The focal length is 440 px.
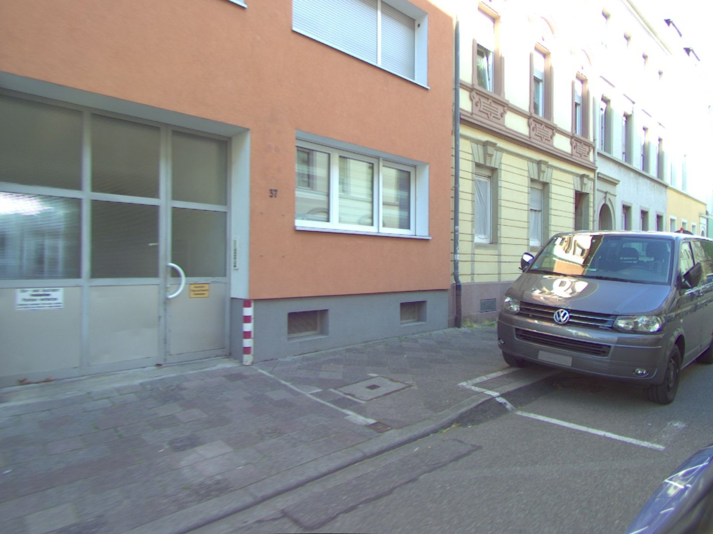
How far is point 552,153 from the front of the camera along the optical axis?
40.7ft

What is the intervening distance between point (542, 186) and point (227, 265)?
9.70 metres

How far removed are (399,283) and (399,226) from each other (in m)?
1.12

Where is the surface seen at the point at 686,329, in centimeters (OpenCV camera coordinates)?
(367, 67, 523)

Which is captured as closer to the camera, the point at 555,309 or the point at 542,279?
the point at 555,309

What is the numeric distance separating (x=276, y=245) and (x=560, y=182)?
388 inches

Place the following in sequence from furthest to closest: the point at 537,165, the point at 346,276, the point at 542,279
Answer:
the point at 537,165, the point at 346,276, the point at 542,279

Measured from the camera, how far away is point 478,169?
1032 centimetres

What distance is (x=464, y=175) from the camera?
9577mm

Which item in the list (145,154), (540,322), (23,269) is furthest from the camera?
(145,154)

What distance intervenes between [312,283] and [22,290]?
3.59 m

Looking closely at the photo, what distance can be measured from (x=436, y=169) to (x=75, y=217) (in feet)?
20.5

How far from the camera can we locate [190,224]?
23.8 ft

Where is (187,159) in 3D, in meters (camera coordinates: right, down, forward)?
(-2.89, -1.77, 7.35)

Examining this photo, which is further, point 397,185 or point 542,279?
point 397,185

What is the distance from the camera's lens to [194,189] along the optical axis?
7161 millimetres

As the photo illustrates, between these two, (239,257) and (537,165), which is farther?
(537,165)

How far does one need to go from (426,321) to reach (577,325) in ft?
11.9

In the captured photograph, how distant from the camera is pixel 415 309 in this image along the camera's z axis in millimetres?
8702

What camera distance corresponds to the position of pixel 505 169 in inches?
426

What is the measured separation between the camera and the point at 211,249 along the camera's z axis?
21.8 ft

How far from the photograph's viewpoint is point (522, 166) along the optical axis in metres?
11.4

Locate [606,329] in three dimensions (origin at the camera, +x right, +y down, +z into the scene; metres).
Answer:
(2.67, 0.64, 4.97)
